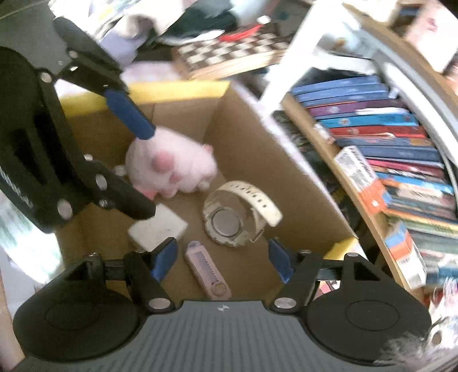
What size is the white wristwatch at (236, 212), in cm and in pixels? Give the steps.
Actual size: about 6.4 cm
Opposite edges: (218, 188), (256, 239)
Apparent size = sqrt((256 - 218)^2 + (239 - 188)^2) = 64 px
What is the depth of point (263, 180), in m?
0.241
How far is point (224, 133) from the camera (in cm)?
27.3
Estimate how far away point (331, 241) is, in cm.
18.6
